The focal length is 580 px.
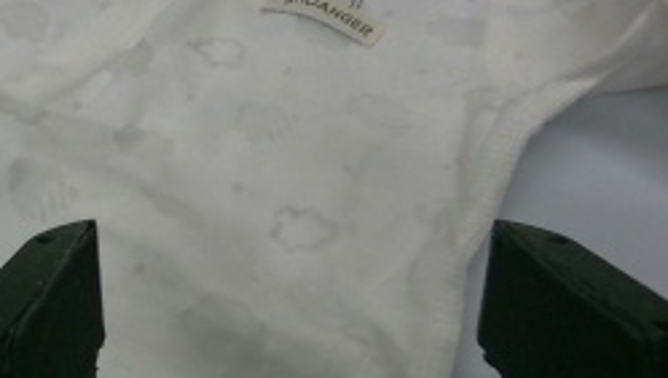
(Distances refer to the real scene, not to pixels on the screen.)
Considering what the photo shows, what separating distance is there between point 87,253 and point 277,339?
0.054 meters

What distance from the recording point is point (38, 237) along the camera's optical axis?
8.5cm

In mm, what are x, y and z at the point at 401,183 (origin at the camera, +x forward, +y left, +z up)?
(157, -17, 1)

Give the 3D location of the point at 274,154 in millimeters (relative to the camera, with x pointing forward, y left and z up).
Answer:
(161, 17, 10)

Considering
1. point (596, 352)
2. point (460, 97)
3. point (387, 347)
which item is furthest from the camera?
point (460, 97)

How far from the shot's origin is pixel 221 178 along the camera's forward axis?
0.155 m

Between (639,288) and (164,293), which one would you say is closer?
(639,288)

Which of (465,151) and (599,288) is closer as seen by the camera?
(599,288)

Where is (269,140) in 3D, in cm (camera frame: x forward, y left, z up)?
(16.3, 1.9, 1.3)

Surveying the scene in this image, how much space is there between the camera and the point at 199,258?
5.43 inches

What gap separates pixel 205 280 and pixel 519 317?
73 mm

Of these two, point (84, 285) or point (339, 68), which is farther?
point (339, 68)

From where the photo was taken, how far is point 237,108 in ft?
0.559

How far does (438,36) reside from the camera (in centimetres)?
19.4

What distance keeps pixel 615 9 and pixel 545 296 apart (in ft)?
0.505

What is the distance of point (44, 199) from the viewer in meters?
0.146

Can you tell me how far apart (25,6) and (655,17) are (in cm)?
19.2

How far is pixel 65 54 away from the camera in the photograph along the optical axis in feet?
0.593

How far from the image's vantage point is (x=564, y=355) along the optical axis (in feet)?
0.264

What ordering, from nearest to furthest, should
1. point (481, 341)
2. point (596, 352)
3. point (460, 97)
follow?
point (596, 352) → point (481, 341) → point (460, 97)

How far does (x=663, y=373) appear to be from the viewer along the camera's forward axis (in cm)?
6.9

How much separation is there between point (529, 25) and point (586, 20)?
1.8cm
